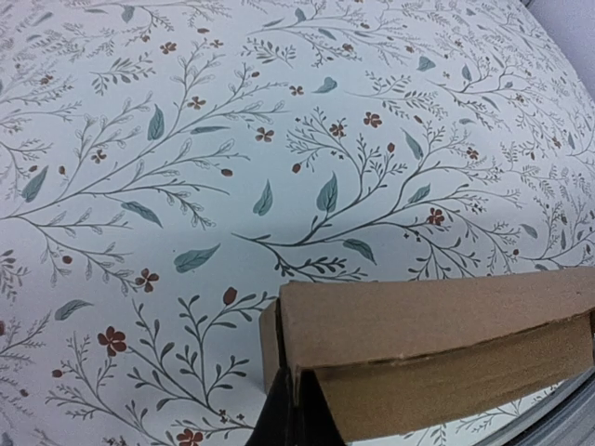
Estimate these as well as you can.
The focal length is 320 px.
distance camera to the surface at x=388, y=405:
0.094 metres
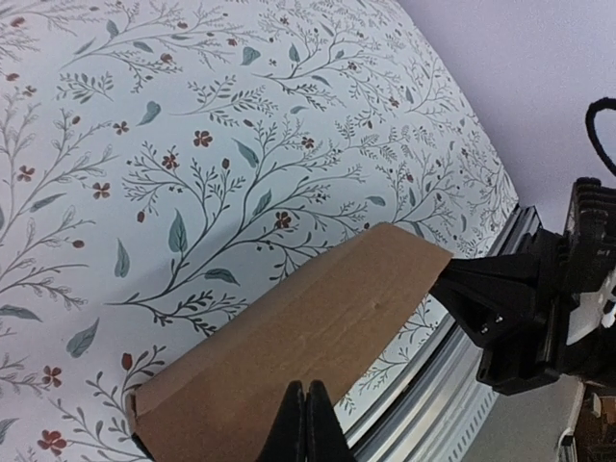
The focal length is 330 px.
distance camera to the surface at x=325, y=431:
0.065 metres
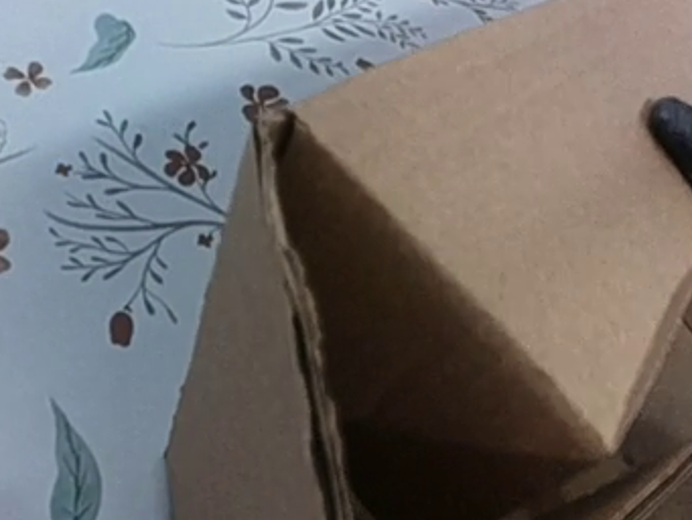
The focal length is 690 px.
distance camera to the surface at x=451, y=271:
0.073 metres
